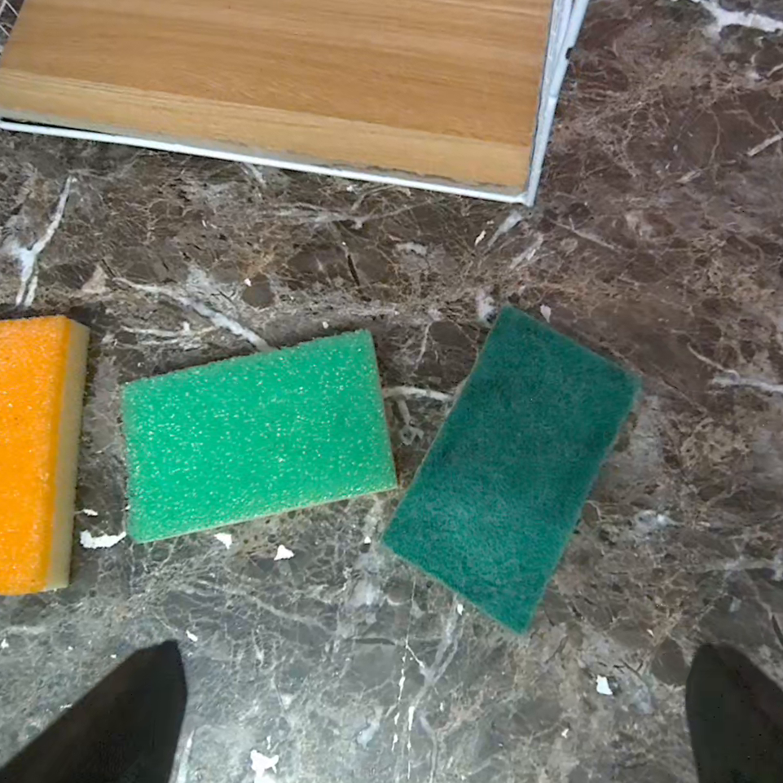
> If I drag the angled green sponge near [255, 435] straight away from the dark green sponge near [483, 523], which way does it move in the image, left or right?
Left.
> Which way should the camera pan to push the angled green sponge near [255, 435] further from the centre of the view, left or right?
Right.
